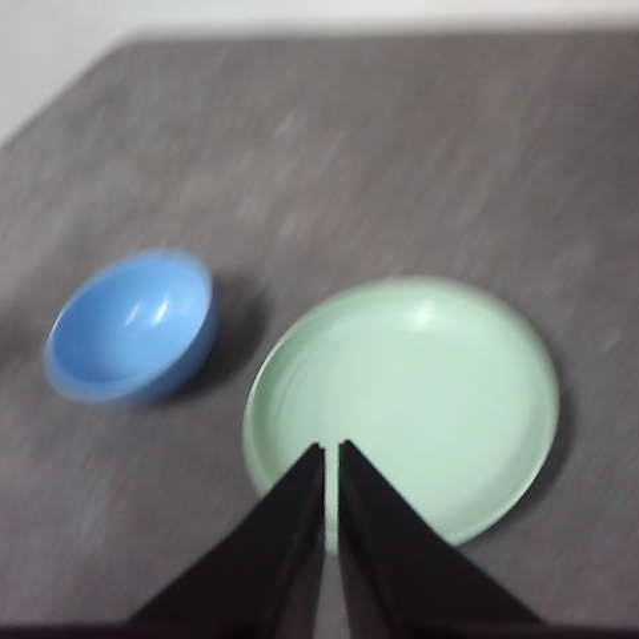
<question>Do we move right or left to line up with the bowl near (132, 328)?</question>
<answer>Left</answer>
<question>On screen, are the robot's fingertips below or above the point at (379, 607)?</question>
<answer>Above</answer>
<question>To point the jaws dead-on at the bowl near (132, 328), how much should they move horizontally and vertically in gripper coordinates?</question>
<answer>16.8cm to the left / 12.2cm down</answer>
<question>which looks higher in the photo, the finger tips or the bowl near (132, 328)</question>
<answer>The bowl near (132, 328)</answer>
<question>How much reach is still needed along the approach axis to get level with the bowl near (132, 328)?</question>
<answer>37.2cm</answer>
